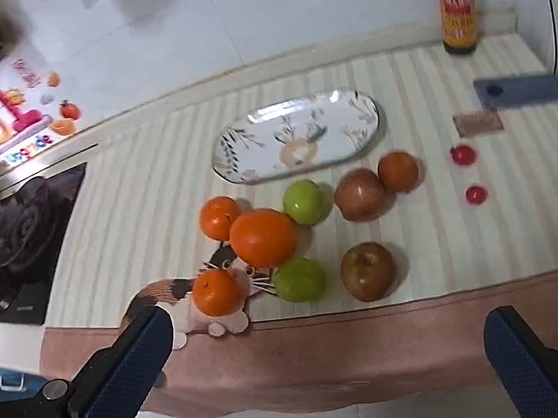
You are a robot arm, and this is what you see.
- the brownish apple @ (369,269) width across: 6.1 cm
- the red apple @ (359,195) width (real): 6.1 cm
- distant one of the brownish apple @ (369,269), the plate @ (318,129): The plate
